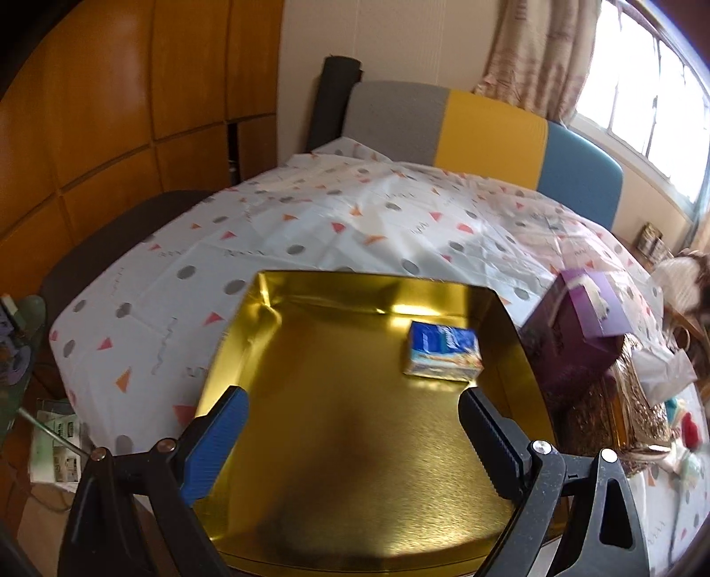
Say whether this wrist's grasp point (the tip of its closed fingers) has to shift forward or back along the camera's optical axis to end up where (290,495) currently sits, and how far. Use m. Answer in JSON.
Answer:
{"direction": "forward", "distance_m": 0.041}

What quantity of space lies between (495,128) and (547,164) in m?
0.23

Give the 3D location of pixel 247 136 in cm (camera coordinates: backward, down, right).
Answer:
(-103.3, -82.1, -49.8)

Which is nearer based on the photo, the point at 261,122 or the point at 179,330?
the point at 179,330

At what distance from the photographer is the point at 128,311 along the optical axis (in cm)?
29.7

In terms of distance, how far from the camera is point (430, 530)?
154mm

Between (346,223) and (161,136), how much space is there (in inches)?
32.34

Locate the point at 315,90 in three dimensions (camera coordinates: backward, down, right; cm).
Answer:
(-103.1, -110.4, -18.6)

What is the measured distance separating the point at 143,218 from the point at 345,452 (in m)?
0.73

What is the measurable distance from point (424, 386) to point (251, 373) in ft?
0.56

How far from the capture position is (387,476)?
189 millimetres

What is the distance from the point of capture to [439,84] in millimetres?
832

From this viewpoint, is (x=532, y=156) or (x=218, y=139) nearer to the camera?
(x=532, y=156)

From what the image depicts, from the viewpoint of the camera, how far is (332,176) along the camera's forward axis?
674 mm

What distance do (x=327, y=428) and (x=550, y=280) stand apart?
0.45 m

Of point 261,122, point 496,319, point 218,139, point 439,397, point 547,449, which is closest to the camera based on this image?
point 547,449

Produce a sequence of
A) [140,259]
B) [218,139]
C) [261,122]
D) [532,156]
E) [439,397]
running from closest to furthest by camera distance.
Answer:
[439,397] → [140,259] → [532,156] → [218,139] → [261,122]

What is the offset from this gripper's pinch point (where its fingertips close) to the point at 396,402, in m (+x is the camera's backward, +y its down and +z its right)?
(-0.109, 0.050, 0.041)

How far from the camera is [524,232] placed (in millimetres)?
606

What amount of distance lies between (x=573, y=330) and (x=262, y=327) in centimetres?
31.4

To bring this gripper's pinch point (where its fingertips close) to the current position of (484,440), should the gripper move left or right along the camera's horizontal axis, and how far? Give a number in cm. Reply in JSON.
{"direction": "right", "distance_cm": 4.8}

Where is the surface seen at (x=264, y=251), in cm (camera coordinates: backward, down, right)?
(-40.6, -9.1, -13.9)

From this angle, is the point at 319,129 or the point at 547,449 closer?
the point at 547,449

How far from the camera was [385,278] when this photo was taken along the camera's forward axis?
0.30m

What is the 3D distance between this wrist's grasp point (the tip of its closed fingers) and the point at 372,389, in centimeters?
12.5

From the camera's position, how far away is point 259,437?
20.5 centimetres

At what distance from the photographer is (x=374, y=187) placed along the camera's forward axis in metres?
0.54
